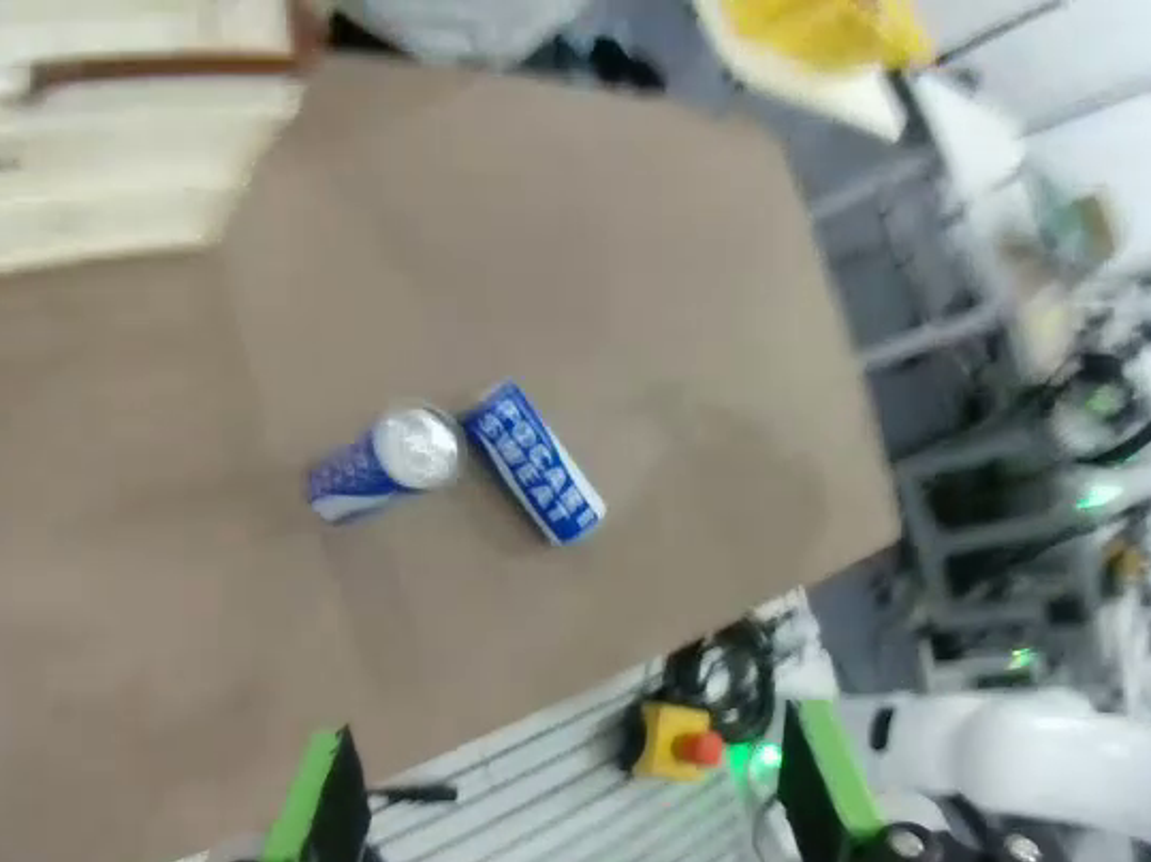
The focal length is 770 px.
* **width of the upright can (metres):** 0.041
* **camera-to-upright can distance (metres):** 0.419
